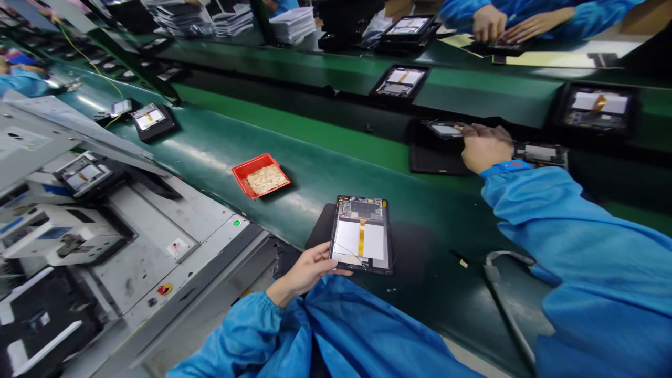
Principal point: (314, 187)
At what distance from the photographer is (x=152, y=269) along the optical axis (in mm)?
497

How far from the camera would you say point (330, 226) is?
38.2cm

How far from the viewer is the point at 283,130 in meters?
0.590

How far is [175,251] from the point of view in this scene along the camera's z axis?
487 mm

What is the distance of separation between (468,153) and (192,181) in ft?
2.507

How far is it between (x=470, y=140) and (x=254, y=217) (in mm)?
561

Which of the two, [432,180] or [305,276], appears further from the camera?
[432,180]

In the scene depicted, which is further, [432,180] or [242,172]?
[242,172]

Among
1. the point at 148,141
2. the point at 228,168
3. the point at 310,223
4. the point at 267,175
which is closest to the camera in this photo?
the point at 310,223

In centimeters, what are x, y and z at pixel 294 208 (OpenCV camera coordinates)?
(-5.6, 7.6, 45.7)

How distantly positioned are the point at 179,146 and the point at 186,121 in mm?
175

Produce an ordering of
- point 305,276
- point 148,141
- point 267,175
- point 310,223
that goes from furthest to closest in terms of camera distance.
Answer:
1. point 148,141
2. point 267,175
3. point 310,223
4. point 305,276

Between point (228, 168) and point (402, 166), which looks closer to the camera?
point (402, 166)

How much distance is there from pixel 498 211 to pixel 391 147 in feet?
1.016

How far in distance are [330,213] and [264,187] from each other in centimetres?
22.4

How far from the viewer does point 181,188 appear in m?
0.626

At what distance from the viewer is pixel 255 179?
0.507 m

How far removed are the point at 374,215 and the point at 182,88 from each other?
1.200 metres

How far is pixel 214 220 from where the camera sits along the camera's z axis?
1.755 ft

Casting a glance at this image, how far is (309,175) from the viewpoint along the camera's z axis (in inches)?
19.30

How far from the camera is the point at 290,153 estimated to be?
539 millimetres

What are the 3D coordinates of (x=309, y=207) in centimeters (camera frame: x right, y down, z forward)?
(-1.6, 7.1, 45.0)

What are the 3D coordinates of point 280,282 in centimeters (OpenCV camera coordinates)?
(-6.4, 23.2, 30.6)
